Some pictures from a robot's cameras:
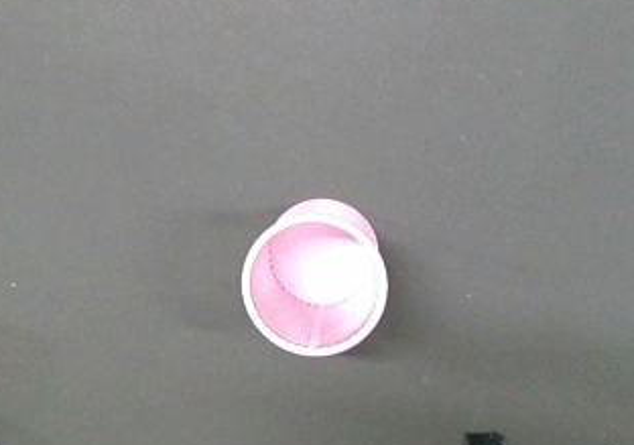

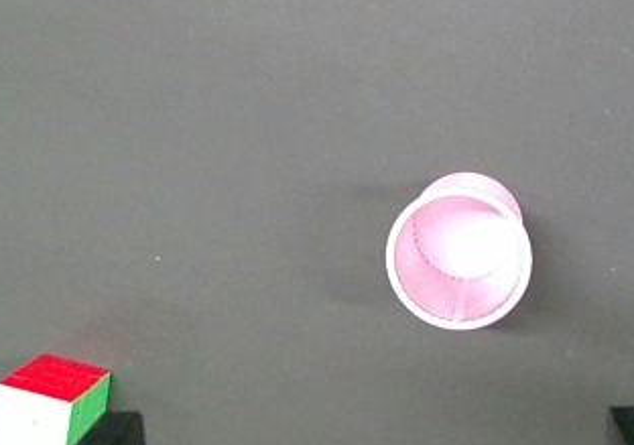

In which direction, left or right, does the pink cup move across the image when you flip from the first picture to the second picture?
right
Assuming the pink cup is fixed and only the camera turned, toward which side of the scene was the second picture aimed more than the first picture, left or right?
left
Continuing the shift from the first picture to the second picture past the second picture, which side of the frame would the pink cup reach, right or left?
right
